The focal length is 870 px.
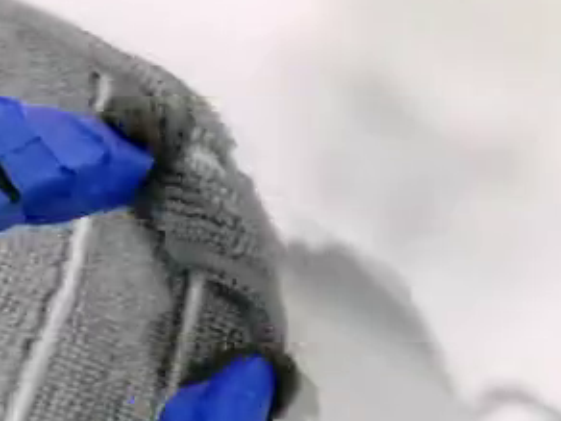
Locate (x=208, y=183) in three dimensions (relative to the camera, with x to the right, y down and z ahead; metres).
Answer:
(-0.012, -0.005, 0.150)

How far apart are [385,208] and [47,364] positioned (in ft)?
0.24

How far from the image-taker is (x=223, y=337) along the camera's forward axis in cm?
15.2

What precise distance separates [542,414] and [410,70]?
0.06 metres

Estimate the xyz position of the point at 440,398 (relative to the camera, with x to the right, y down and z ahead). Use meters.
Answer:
(0.026, 0.030, 0.138)

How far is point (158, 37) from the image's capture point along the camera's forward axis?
0.15 meters

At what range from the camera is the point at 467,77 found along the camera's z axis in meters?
0.13

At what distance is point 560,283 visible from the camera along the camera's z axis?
0.416ft

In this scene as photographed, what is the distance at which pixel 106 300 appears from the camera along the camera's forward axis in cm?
16.0

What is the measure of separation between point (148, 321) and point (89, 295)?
0.040ft

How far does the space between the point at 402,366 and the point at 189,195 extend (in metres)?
0.05

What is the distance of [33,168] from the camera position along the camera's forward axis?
0.12 meters

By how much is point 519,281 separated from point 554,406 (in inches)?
0.78

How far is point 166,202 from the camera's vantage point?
153mm

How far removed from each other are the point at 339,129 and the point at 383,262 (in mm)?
23

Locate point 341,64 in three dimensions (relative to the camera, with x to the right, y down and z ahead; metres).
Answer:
(0.010, -0.023, 0.141)

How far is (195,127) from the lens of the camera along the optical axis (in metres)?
0.15

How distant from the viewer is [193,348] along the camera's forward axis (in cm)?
15.5
